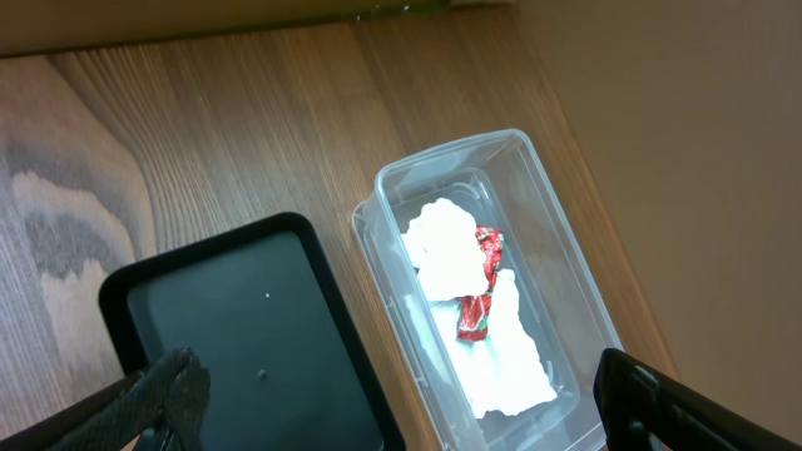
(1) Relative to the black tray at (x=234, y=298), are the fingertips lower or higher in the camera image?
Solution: The fingertips are lower in the camera image.
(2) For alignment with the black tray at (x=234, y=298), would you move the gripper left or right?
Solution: Looks like left.
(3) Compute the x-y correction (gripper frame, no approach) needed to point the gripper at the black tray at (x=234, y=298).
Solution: It's 16.2 cm to the left and 16.5 cm down in the gripper's frame.
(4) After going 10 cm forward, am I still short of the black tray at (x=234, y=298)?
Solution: Yes.
